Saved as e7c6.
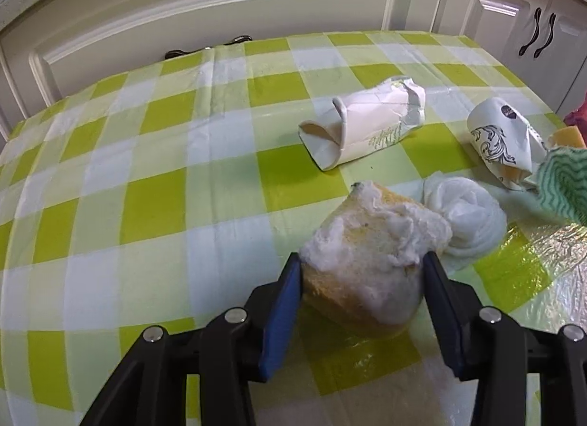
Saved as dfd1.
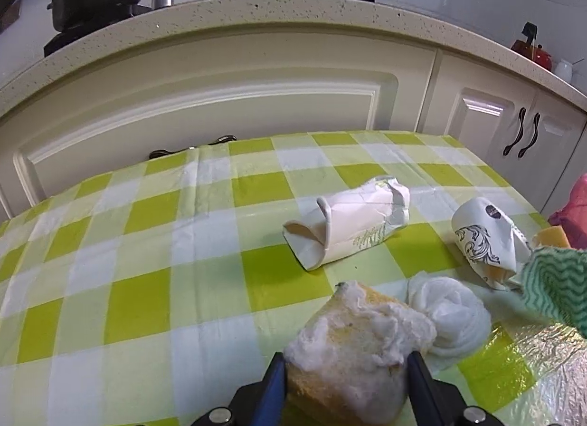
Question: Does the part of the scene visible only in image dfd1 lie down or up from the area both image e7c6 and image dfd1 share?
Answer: up

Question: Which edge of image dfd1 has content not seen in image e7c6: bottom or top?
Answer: top

